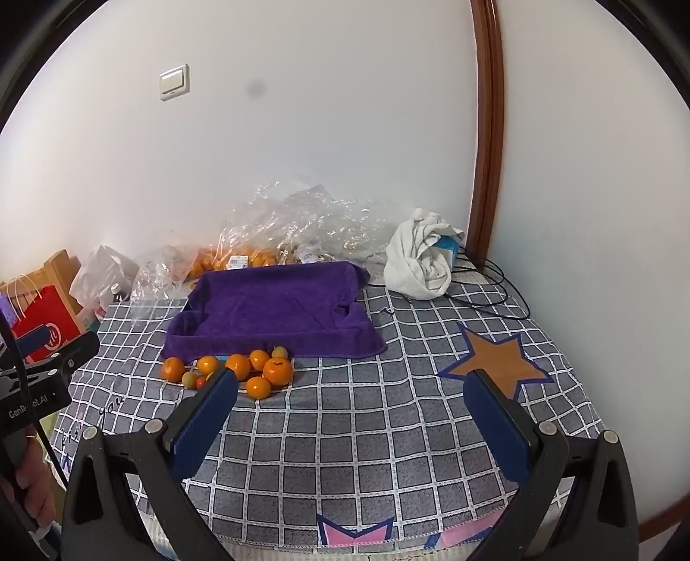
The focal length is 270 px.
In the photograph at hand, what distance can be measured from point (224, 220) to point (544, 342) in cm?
78.7

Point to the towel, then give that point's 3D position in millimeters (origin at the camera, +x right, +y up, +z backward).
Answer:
(276,307), at (-137, -25, -491)

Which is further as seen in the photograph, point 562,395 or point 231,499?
point 562,395

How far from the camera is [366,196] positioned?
25.37 inches

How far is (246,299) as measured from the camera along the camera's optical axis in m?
0.51

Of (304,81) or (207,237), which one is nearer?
(304,81)

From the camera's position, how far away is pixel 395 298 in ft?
1.66

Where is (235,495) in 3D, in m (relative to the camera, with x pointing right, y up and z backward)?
(-0.128, -0.227, -0.216)

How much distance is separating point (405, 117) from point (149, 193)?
0.72 meters

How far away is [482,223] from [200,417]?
2.495 ft

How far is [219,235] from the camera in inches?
25.64

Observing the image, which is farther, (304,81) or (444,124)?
(444,124)

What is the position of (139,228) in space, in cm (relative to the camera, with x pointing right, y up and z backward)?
(-64.1, 19.8, -60.5)

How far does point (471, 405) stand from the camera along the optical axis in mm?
97

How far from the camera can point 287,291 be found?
0.53m

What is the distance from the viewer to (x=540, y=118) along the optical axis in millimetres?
355

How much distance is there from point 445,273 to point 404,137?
0.36 meters

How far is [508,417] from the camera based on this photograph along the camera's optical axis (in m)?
0.07
